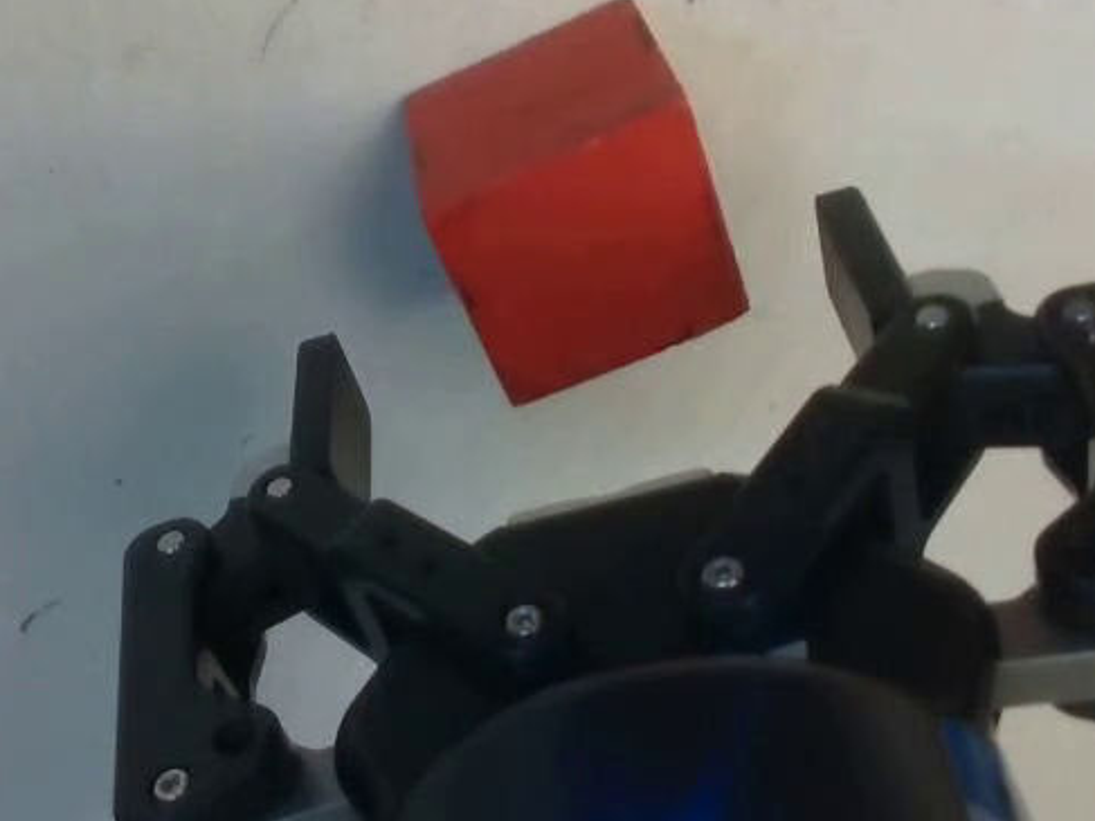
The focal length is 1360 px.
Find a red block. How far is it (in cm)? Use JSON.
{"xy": [567, 190], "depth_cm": 24.0}
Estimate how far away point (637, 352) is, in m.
0.263
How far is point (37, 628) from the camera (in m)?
0.369
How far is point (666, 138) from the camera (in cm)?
23.6
